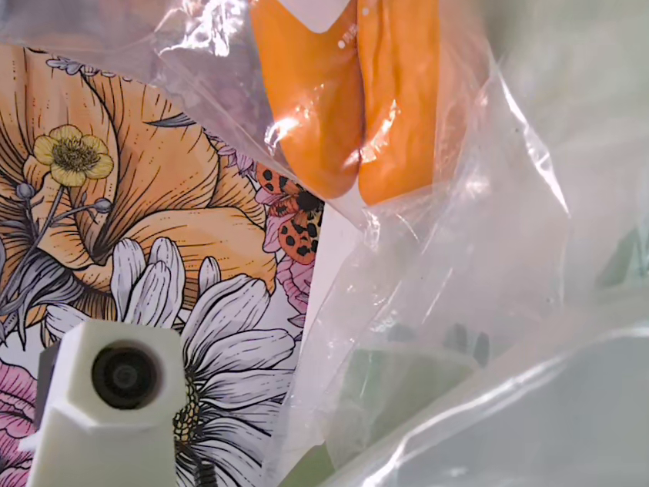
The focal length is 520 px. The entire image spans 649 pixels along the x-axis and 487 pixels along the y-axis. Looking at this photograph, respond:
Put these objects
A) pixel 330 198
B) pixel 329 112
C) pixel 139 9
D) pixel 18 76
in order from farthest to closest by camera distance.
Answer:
pixel 18 76 > pixel 330 198 > pixel 329 112 > pixel 139 9

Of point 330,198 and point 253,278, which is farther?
point 253,278

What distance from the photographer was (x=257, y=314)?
0.633 m

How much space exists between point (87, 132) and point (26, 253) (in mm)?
131

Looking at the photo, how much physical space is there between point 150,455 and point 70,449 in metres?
0.022

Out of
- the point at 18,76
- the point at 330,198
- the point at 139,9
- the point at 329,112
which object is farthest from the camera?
the point at 18,76

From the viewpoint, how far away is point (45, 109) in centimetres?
62.0

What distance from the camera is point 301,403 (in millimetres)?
512

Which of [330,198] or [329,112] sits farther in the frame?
[330,198]

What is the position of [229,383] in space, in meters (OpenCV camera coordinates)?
(-0.102, 0.152, 0.609)

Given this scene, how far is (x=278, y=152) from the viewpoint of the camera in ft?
1.062

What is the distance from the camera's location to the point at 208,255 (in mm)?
633

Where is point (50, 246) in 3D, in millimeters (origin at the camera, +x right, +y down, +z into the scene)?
(-263, 11, 595)

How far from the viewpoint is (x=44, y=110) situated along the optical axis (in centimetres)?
61.9

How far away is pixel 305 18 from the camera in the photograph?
0.869ft

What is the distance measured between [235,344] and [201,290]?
0.220 ft

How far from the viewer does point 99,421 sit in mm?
175

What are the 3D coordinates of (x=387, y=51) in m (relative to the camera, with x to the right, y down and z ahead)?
(0.035, -0.088, 0.278)

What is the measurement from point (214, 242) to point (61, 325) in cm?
16.8

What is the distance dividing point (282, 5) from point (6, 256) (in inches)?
17.39

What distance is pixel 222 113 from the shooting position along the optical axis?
12.29 inches

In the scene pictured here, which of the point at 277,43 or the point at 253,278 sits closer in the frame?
the point at 277,43

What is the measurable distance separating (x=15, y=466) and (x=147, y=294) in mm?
192
